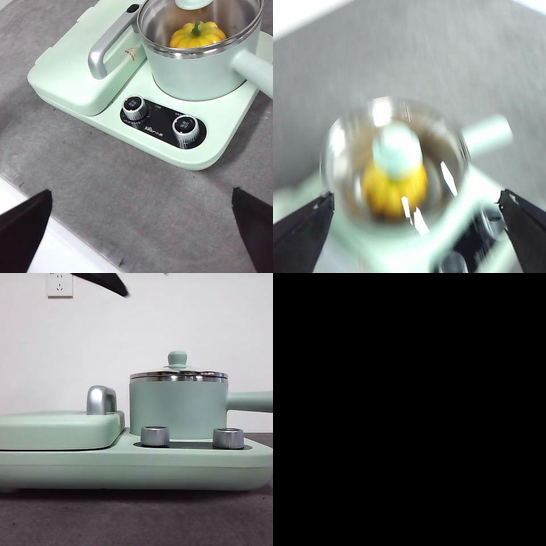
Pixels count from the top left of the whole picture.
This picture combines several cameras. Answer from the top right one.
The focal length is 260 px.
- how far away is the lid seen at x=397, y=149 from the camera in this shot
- approx. 240 mm
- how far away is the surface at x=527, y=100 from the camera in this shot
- approx. 521 mm
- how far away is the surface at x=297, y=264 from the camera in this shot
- approx. 94 mm
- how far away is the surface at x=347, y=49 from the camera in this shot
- approx. 576 mm
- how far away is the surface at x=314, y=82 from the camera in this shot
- approx. 520 mm
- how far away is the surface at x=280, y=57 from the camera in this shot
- approx. 554 mm
